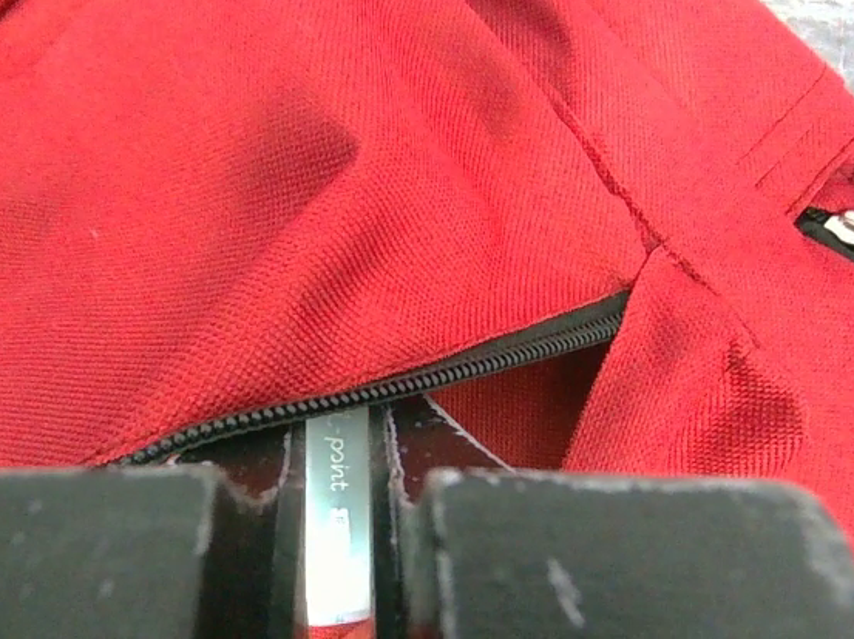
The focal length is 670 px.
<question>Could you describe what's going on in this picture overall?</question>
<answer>A red piece of fabric, which looks like a garment, lies spread out with some folds and a seam. A dark zipper runs along an opening in it, and two dark, worn gripper jaws are at the bottom of the view. Between the jaws is a pale, shiny strip with writing on it.</answer>
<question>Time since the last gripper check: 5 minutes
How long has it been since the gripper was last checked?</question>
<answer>5 minutes</answer>
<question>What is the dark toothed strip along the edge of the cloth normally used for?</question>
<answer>Fastening an opening closed</answer>
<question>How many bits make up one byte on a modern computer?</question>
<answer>Eight bits</answer>
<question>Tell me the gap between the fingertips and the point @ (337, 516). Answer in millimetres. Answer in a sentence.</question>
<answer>The gap from the gripper tips to the point @ (337, 516) is around 51 millimeters.</answer>
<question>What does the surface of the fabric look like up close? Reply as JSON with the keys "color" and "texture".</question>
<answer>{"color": "red", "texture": "fine knitted or woven ribbing"}</answer>
